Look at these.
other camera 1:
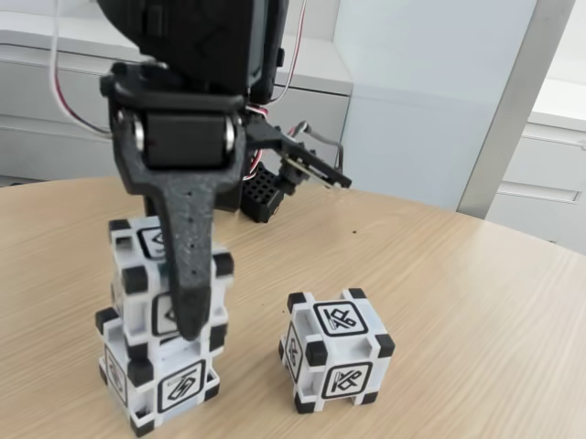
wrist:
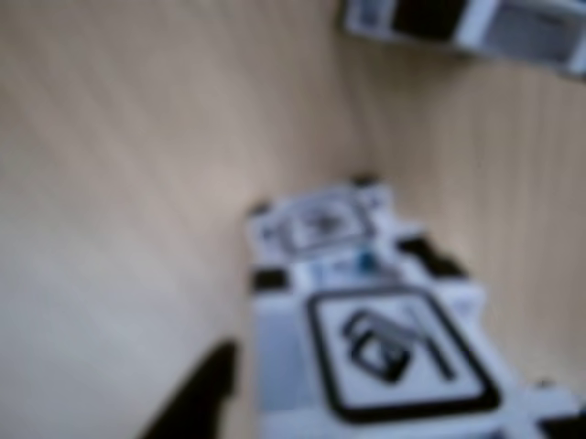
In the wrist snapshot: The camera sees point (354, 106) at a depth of ten centimetres.
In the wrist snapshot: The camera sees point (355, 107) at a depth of ten centimetres.
